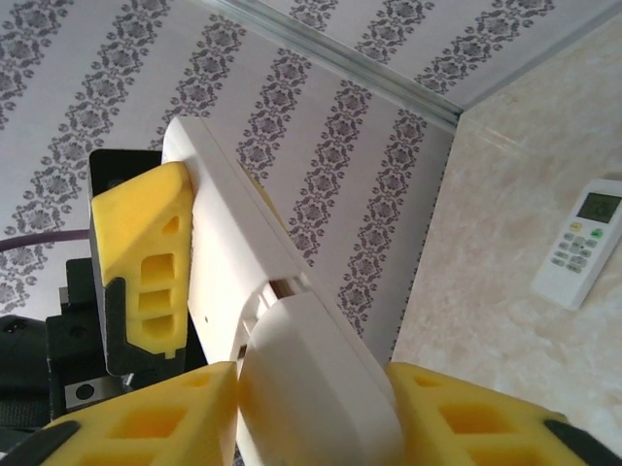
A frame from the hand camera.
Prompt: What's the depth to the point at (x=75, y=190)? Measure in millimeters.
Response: 606 millimeters

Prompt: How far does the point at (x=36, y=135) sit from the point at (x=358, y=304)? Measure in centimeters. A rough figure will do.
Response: 61 centimeters

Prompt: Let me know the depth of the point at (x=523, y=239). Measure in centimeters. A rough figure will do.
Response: 47 centimeters

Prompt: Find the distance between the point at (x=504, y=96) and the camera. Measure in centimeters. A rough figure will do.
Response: 62 centimeters

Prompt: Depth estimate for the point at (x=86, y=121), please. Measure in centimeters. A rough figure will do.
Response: 62 centimeters

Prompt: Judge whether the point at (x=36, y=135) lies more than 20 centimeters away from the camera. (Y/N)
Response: Y

